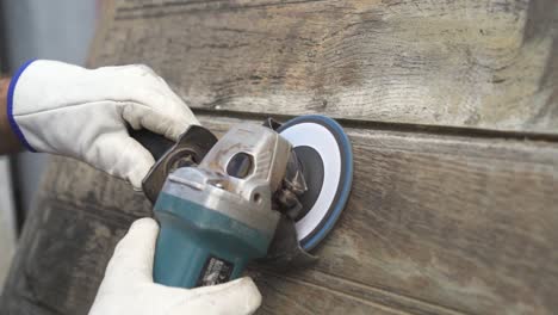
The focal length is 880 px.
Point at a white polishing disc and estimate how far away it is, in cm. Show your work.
Location: (332, 173)
Edges: (321, 116), (323, 236)
Span in pixels = √((323 − 321)² + (236 − 116)²) = 120 px
Actual span ≈ 9.8 cm
Distance = focal length × actual span / span in pixels = 880 × 9.8 / 120 = 71.9 cm
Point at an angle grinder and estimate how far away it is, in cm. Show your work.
Location: (246, 197)
Edges: (160, 233), (351, 156)
Span in pixels = √((351 − 160)² + (233 − 156)²) = 206 px
Actual span ≈ 15.7 cm
Distance = focal length × actual span / span in pixels = 880 × 15.7 / 206 = 67.1 cm
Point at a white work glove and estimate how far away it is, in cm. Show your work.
Location: (94, 112)
Edges: (8, 100), (197, 122)
Span in pixels = √((197 − 8)² + (122 − 100)²) = 190 px
Actual span ≈ 16.8 cm
Distance = focal length × actual span / span in pixels = 880 × 16.8 / 190 = 77.8 cm
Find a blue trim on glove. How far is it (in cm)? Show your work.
Location: (11, 106)
Edges: (19, 67), (28, 149)
Span in pixels = √((28 − 19)² + (149 − 67)²) = 82 px
Actual span ≈ 7.8 cm
Distance = focal length × actual span / span in pixels = 880 × 7.8 / 82 = 83.7 cm
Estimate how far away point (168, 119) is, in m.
0.75
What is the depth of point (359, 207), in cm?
69.6
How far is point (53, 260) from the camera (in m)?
0.95
